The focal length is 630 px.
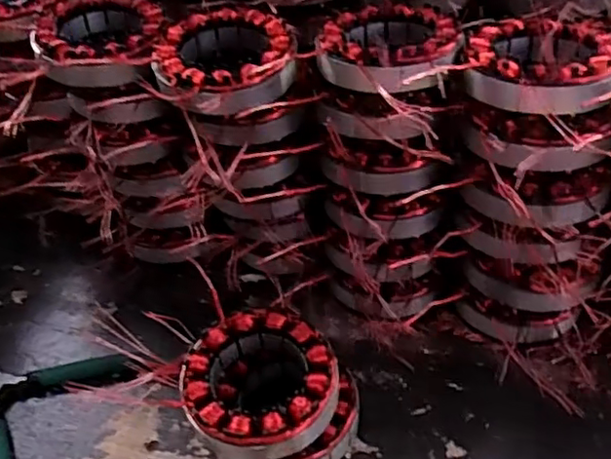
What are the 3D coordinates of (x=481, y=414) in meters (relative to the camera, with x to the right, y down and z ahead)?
(0.109, 0.114, 0.387)

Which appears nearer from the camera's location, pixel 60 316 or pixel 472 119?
pixel 472 119

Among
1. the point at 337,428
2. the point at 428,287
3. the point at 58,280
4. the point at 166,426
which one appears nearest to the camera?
the point at 337,428

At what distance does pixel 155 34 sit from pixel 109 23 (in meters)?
0.07

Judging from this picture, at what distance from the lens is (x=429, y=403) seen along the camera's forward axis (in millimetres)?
395

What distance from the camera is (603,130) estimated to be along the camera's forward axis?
0.34m

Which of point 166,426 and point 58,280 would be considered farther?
point 58,280

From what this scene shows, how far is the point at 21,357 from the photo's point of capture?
1.444ft

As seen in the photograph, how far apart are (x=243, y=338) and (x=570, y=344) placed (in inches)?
8.64

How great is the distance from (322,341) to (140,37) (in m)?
0.22

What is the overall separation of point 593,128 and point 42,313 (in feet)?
1.32

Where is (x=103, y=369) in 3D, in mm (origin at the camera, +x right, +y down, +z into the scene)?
(-138, 96, 428)

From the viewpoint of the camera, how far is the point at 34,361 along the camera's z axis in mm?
436

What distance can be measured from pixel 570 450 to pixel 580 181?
6.18 inches

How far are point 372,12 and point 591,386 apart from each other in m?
0.28

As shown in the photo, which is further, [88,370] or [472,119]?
[88,370]

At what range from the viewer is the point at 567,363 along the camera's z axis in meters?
0.41

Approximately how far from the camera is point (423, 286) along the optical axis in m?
0.43

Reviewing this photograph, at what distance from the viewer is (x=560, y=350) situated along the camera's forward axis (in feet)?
1.36

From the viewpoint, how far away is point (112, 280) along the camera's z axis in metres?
0.48

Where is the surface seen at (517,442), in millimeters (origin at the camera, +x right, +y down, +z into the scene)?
(126, 127, 371)

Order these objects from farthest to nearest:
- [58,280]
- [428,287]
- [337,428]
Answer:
[58,280]
[428,287]
[337,428]

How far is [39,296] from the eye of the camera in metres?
0.49
